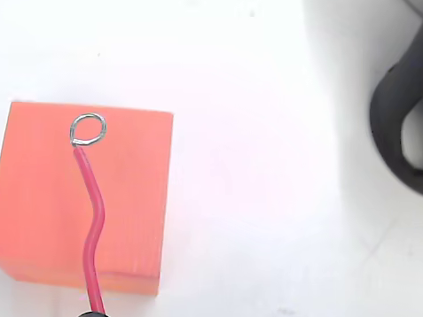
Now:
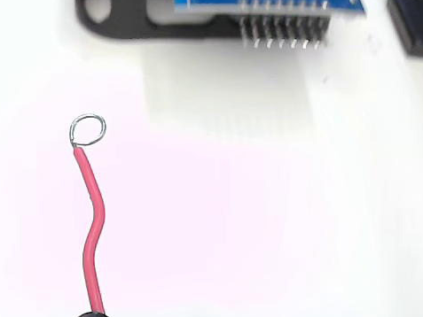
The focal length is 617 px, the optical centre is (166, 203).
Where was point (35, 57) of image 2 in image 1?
[313, 196]
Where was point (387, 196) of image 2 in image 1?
out of view
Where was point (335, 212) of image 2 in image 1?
out of view
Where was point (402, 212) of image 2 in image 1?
out of view
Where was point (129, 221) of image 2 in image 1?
out of view
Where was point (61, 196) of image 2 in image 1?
out of view
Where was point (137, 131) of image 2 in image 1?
out of view
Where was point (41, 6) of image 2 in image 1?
[308, 88]
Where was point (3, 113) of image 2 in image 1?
[271, 304]
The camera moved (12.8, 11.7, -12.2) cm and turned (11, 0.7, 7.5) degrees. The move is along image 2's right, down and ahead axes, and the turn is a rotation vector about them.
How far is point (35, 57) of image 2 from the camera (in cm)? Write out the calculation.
Match in image 1: (313, 196)
Lens distortion: too large to triangulate
Depth by eye ≈ 33.8 cm
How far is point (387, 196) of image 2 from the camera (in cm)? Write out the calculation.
Match in image 1: out of view, so can't triangulate
Depth by eye ≈ 29.4 cm
